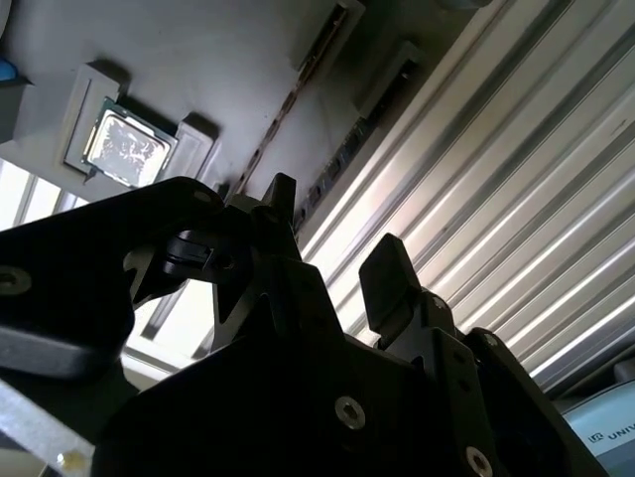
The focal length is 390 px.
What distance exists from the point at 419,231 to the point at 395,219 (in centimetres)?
1.7

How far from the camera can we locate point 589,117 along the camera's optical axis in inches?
7.96

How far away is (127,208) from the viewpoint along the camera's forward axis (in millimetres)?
91

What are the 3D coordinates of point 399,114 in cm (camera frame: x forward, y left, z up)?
(20.0, -4.2, 6.3)

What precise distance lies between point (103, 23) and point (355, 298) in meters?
0.20

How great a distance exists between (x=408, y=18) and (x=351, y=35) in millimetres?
26

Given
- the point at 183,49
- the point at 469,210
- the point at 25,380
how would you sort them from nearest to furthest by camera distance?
1. the point at 25,380
2. the point at 183,49
3. the point at 469,210

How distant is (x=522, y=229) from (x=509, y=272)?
0.103 ft

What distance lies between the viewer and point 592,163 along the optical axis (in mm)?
214

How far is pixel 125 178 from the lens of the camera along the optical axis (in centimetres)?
19.6

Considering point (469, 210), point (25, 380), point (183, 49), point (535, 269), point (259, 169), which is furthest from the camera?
point (535, 269)

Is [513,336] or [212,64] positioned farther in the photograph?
[513,336]

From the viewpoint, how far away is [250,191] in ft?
0.70

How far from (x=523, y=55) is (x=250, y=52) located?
13.0cm

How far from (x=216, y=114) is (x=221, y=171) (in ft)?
0.10

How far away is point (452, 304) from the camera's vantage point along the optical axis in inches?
10.34

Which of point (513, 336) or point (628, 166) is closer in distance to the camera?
point (628, 166)

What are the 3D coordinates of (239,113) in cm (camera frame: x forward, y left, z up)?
(19.3, 3.8, 6.1)

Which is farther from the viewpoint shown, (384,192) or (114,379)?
(384,192)

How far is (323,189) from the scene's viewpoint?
20.9 centimetres

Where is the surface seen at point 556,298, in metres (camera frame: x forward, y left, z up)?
(0.260, -0.160, -0.041)

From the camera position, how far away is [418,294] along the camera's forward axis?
0.13m

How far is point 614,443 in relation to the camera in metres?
0.28
